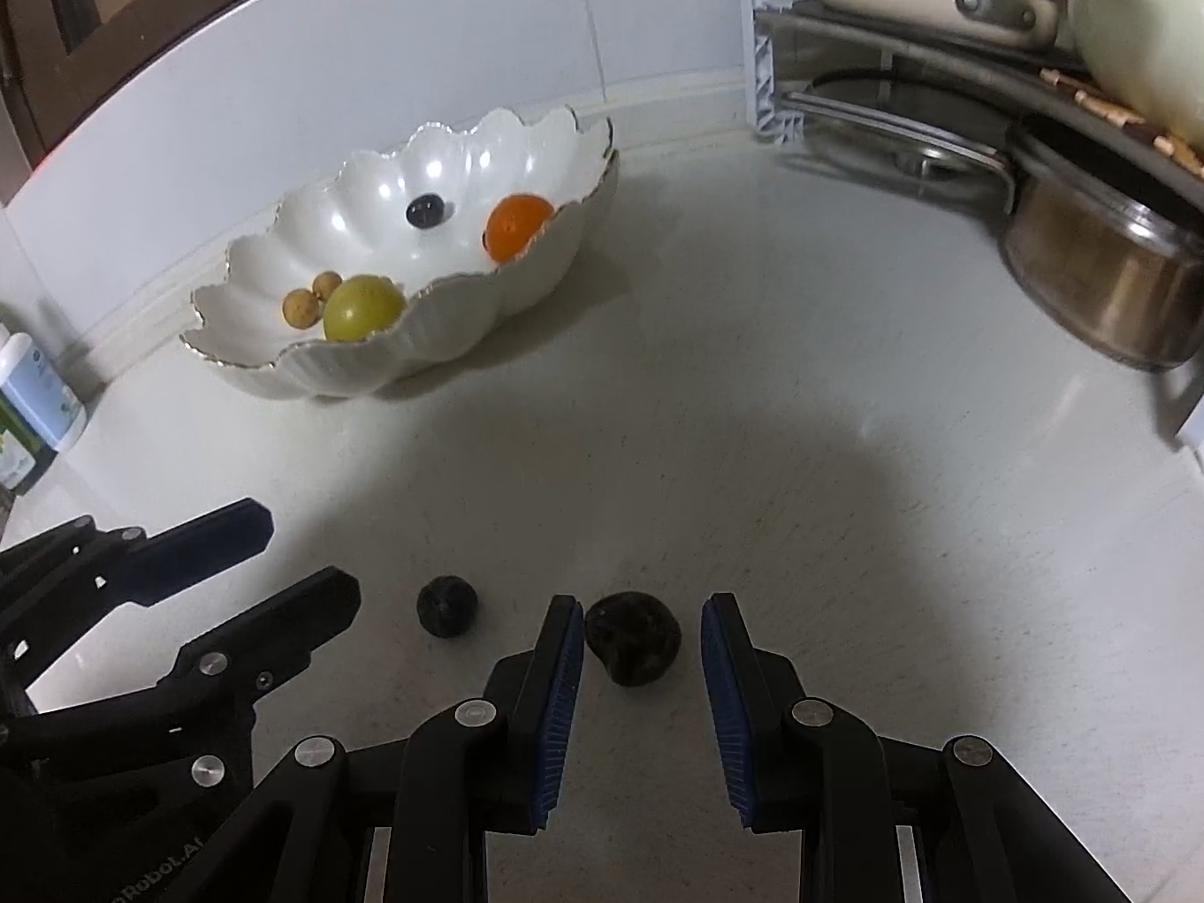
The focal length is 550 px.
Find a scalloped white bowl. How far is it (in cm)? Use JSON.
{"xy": [422, 351], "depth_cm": 22.1}
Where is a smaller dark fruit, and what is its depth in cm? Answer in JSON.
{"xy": [447, 604], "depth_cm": 17.3}
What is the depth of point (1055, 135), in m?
0.189
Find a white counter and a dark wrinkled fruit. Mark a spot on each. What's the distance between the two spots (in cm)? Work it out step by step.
White counter: pixel (811, 404), depth ~ 22.5 cm
Dark wrinkled fruit: pixel (633, 638), depth ~ 15.2 cm
Difference across the image ~ 10.7 cm
Depth difference = 22.5 - 15.2 = 7.3 cm
Straight-line distance = sqrt(difference across the image**2 + depth difference**2) = sqrt(10.7**2 + 7.3**2) = 13.0 cm
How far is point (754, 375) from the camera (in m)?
0.239
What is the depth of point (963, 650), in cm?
15.3
